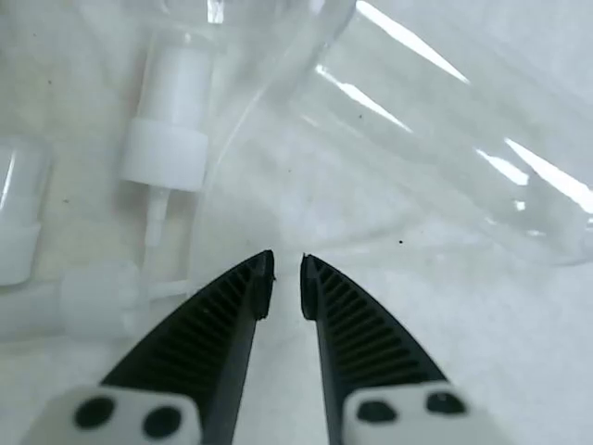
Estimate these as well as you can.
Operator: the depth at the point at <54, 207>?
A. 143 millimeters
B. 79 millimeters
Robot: A
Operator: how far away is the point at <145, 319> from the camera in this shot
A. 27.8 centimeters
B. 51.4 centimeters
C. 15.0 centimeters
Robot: C
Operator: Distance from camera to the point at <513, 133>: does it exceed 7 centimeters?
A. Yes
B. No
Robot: A
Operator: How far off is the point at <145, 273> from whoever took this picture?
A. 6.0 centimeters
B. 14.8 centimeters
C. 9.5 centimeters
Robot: B
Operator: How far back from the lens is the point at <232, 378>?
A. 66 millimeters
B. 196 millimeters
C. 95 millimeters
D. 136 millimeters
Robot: C
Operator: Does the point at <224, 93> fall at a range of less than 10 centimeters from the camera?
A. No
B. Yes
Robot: A
